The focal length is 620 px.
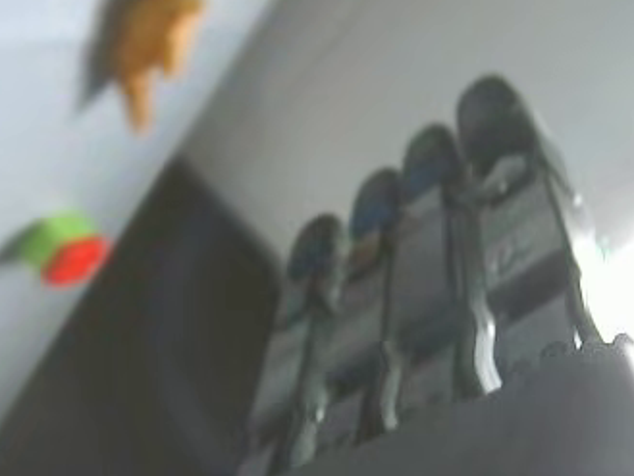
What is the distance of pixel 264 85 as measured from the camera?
1.641 ft

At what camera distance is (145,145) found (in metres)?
0.397

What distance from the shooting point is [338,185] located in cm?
51.3

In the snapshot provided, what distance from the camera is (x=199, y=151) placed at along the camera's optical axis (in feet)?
1.741

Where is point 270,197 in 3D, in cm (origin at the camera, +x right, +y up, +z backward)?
(-3.8, 3.3, -53.0)

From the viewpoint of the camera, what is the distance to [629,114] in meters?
0.446

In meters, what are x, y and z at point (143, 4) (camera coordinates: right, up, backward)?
(-0.073, 0.097, -0.280)

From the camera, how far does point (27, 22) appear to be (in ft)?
0.802

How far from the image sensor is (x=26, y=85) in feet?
0.892

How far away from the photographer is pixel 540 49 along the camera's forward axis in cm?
44.5

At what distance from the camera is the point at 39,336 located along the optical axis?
537 mm

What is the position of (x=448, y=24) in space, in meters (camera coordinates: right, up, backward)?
(0.090, 0.145, -0.454)
